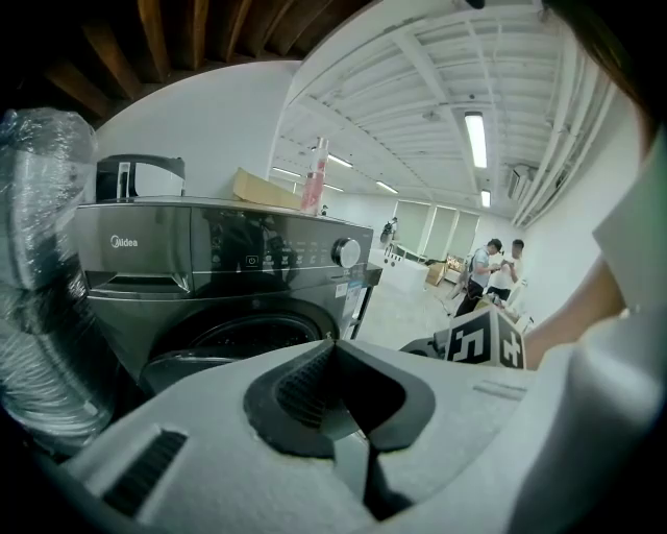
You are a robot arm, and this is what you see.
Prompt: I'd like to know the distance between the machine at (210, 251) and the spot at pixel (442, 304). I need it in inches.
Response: 148.6 inches

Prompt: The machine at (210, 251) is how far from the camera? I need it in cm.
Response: 18.4 centimetres

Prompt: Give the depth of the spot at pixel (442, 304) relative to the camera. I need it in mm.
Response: 2900 millimetres

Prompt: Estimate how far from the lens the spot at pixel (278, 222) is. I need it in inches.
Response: 9.2 inches

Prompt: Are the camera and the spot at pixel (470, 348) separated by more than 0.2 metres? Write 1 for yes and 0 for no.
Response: 0

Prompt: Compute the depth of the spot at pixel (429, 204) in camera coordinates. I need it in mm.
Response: 5053 millimetres

